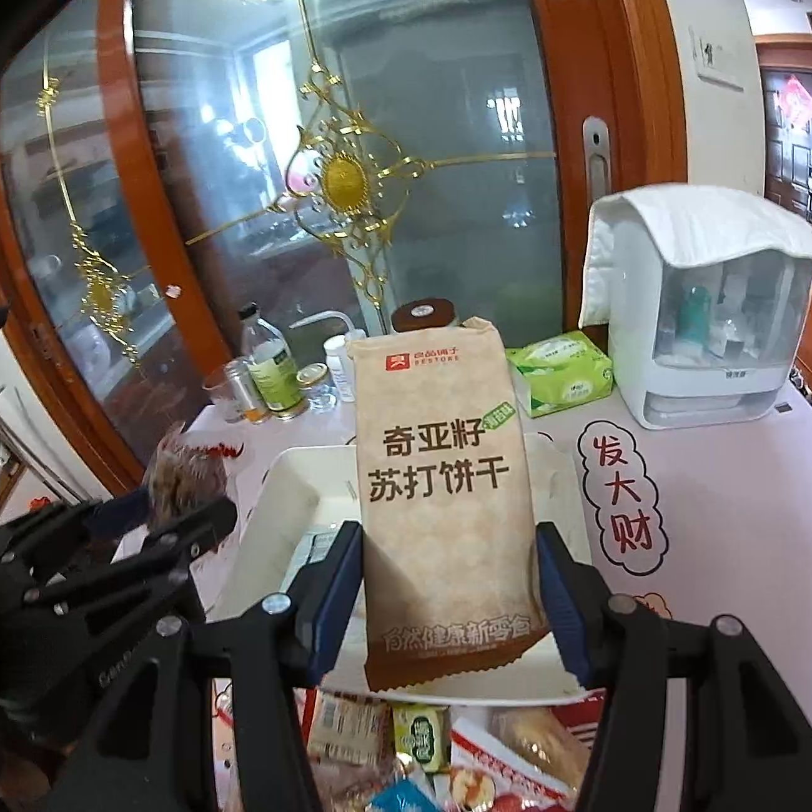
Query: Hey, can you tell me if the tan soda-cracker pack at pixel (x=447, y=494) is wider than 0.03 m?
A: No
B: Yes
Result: B
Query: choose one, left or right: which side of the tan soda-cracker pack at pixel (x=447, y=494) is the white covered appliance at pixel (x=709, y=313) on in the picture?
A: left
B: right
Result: B
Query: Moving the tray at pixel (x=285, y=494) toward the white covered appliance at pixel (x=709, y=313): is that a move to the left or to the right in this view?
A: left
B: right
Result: B
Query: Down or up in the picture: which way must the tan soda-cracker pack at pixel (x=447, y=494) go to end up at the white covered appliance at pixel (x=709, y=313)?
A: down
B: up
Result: B
